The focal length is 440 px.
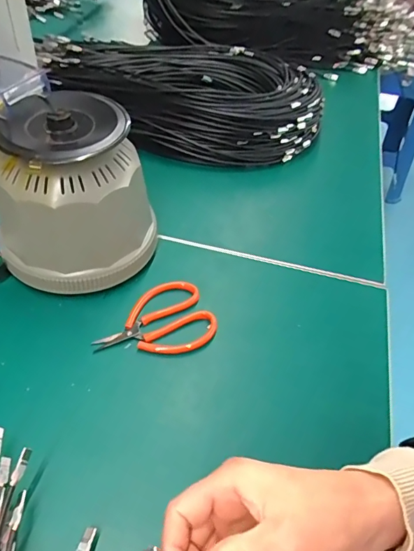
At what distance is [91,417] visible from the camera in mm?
361

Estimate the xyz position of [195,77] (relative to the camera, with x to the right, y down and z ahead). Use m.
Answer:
(-0.019, -0.324, 0.737)

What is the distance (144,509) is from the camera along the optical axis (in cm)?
31.9

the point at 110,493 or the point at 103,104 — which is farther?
the point at 103,104

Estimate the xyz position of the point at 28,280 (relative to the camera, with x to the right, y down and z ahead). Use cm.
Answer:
(-17.5, 0.6, 42.9)

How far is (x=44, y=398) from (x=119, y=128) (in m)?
0.240

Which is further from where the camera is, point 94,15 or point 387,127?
point 387,127

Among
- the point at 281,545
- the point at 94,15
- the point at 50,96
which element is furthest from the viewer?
the point at 94,15

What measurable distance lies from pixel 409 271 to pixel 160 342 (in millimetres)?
1751

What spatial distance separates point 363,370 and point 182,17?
0.709 meters

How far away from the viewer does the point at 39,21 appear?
929 millimetres

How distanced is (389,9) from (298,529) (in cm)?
95.5

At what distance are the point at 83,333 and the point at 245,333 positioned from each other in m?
0.153

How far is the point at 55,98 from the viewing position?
1.375 feet

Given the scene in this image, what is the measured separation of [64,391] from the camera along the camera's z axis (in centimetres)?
37.1

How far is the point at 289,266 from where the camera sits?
0.489 meters

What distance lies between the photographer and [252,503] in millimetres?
234

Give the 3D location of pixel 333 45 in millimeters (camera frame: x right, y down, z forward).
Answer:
(244, -443, 874)

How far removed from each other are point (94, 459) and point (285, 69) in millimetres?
617

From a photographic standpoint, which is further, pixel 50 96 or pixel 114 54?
pixel 114 54

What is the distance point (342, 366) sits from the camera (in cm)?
40.0

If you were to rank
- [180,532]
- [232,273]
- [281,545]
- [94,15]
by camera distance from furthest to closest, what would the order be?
[94,15] → [232,273] → [180,532] → [281,545]

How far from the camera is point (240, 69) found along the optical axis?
0.732 metres
